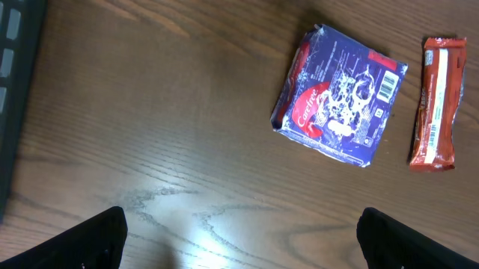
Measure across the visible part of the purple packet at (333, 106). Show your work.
Actual size ≈ 12.5 cm
Endpoints: (316, 149), (359, 43)
Size in the image = sqrt((359 - 316)^2 + (149 - 43)^2) = 114 px
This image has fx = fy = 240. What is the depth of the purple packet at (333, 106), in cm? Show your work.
Distance from the camera = focal length * actual size / size in the image = 240 * 12.5 / 114 = 26.3 cm
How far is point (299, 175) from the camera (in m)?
0.328
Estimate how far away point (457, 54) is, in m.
0.316
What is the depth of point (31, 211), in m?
0.290
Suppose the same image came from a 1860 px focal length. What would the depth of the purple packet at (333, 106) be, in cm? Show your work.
Distance from the camera = focal length * actual size / size in the image = 1860 * 12.5 / 114 = 203.9 cm
